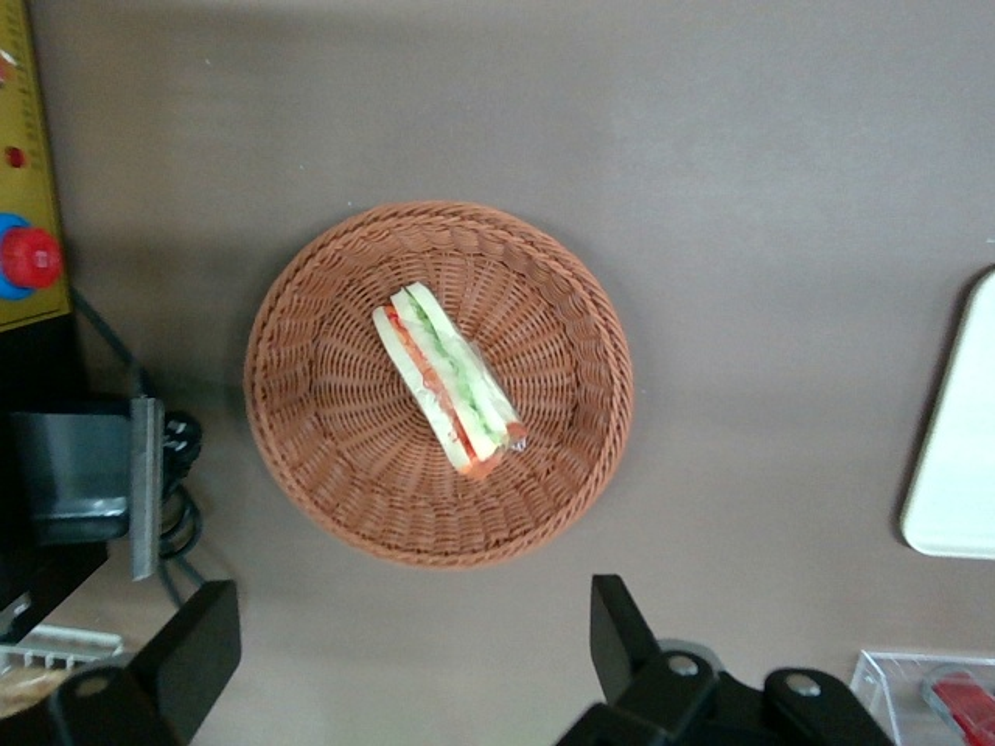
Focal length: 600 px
Let's figure out how wide the basket is.
~29.2 centimeters
